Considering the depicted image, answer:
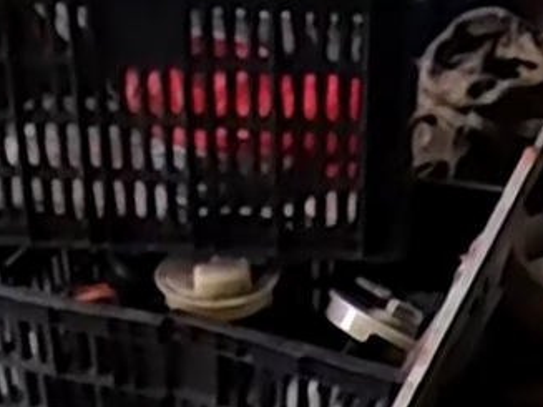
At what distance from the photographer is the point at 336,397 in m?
1.04

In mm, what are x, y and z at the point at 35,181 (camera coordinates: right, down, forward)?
(-228, -21, 1159)

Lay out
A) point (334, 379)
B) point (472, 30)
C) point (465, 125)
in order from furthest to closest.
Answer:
point (472, 30) > point (465, 125) > point (334, 379)

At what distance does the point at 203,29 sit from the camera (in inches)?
41.65

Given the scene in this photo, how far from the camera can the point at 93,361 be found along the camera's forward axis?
1.12 metres

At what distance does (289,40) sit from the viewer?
1.05 m

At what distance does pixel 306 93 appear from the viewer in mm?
1069

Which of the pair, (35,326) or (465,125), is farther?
(465,125)

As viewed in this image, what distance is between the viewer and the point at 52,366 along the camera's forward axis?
115.3cm

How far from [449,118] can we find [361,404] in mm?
592

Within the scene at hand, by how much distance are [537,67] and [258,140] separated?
624 millimetres

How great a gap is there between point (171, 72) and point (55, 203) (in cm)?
18.2

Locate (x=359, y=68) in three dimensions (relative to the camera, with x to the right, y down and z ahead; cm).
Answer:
(7.6, -11.6, 104.5)

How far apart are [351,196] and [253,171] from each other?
95 millimetres

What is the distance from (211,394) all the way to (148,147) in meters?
0.24

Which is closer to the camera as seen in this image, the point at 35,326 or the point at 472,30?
the point at 35,326

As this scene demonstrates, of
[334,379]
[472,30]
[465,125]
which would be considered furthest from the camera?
[472,30]

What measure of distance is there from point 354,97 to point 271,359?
241mm

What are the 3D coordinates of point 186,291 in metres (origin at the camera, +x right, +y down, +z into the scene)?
(-0.083, 0.086, 1.177)

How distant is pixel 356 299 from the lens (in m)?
1.20

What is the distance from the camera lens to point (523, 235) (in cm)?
140.7

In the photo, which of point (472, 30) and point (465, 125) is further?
point (472, 30)

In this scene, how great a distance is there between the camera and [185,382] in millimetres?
1096
